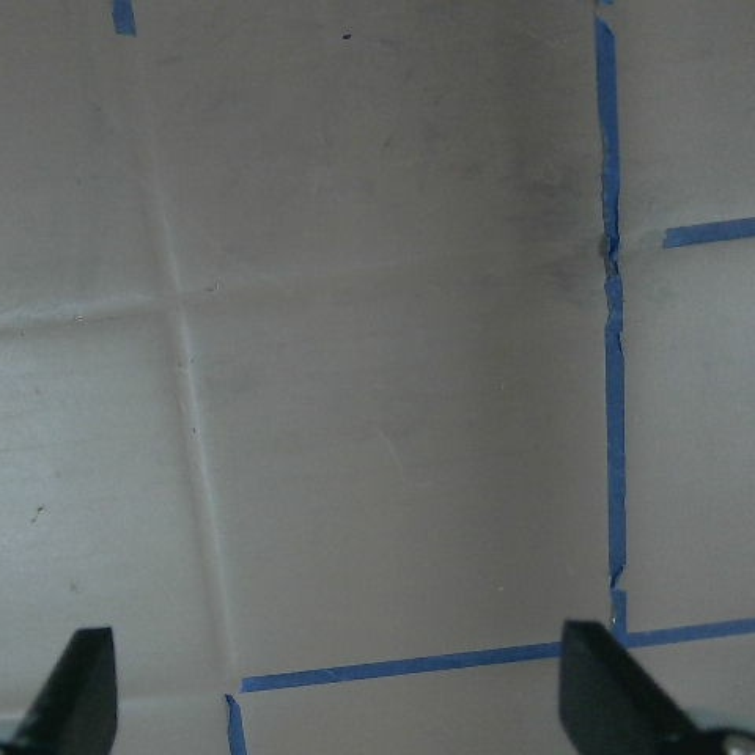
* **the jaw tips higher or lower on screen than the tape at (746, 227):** Lower
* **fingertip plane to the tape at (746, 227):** 24 centimetres
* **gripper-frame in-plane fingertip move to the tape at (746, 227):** Right 24 centimetres, up 11 centimetres
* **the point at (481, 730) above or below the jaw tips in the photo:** Below
